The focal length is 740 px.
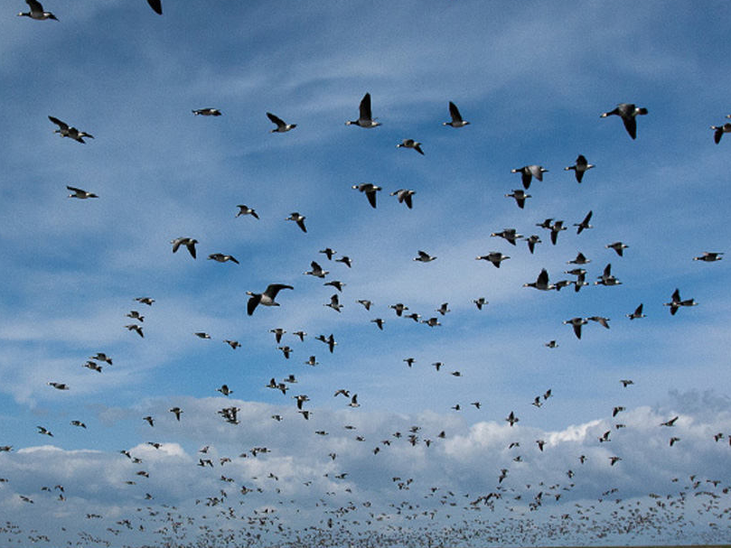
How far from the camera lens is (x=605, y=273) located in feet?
120

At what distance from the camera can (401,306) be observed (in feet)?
131

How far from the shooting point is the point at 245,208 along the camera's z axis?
33.9 m

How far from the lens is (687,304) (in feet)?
116
